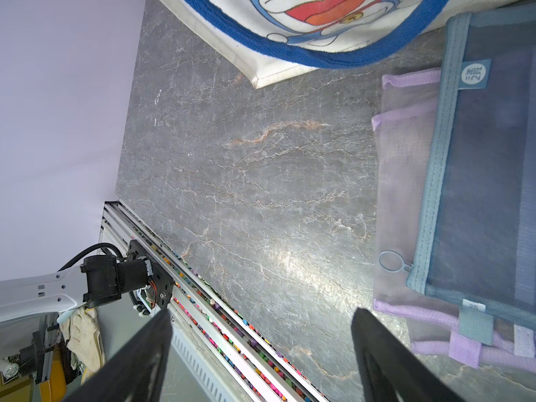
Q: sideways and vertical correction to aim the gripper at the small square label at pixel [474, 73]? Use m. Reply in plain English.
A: 0.178 m right and 0.089 m up.
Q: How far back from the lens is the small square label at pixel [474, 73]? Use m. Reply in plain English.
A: About 0.188 m from the camera.
